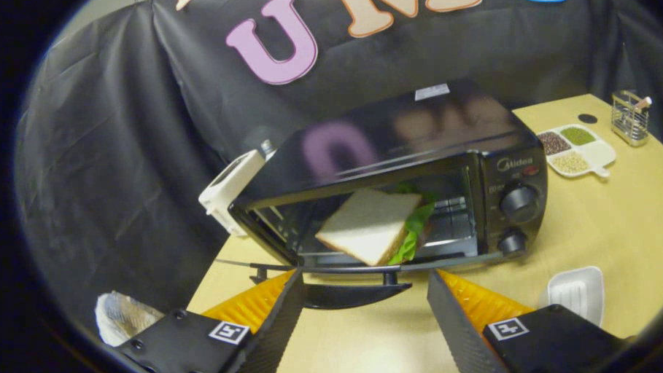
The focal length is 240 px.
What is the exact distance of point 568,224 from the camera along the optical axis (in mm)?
197

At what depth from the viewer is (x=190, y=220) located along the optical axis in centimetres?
72.6

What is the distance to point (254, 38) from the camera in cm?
55.0

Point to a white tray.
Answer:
(578, 151)

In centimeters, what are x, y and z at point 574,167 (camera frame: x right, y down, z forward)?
(39.0, -3.1, 23.6)

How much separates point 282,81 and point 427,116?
1.832 feet

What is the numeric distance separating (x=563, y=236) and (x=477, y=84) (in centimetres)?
26.0

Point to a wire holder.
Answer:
(630, 117)

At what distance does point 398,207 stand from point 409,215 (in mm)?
18

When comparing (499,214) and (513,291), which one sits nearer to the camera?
(499,214)

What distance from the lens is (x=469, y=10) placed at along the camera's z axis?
0.336 m

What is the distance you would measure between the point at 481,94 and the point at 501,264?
0.238 meters

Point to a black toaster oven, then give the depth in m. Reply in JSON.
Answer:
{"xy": [408, 147], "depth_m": 0.181}

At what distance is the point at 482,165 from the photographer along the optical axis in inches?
5.49

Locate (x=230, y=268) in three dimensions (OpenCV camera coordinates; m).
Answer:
(-0.235, 0.211, 0.482)

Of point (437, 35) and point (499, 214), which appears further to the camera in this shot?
point (437, 35)

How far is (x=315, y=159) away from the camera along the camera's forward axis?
0.248m

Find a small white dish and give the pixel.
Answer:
(578,291)

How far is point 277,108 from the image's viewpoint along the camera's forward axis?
27.74 inches

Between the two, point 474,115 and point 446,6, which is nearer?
point 474,115

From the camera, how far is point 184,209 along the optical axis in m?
0.715

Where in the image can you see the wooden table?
[627, 235]
